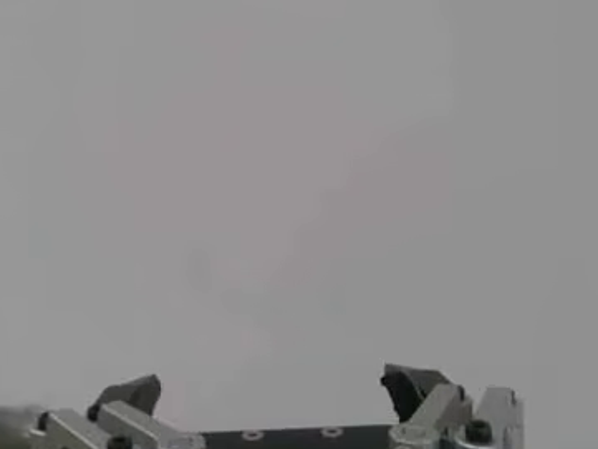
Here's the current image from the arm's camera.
Q1. What's the distance from my viewpoint to the point at [47, 396]? [inches] Format: JSON
A1. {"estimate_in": 23.2}

Q2. Check whether the point at [267, 267] lies at a greater depth than the point at [35, 184]. Format: JSON
A2. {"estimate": false}

Q3. What is the distance between the camera and the point at [361, 275]? [inches] Format: JSON
A3. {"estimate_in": 15.6}

Q4. What's the depth to the point at [371, 164]? [inches] Format: JSON
A4. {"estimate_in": 15.5}

Q5. Camera distance of the point at [227, 65]? [inches] Format: JSON
A5. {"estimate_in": 18.0}

Q6. Find the distance between the point at [459, 153] and the camera. [inches] Format: JSON
A6. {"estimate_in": 14.3}

